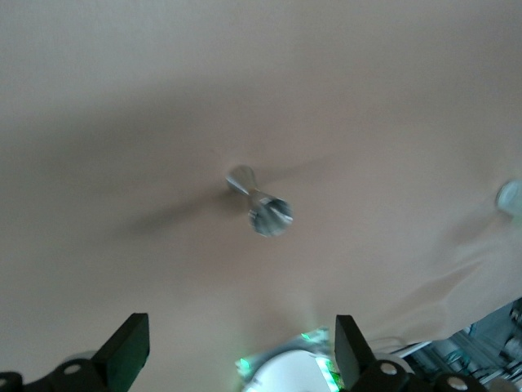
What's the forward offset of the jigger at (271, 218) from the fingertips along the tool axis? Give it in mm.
Around 194 mm to go.
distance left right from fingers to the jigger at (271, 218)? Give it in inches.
Maybe 0.7 in right.
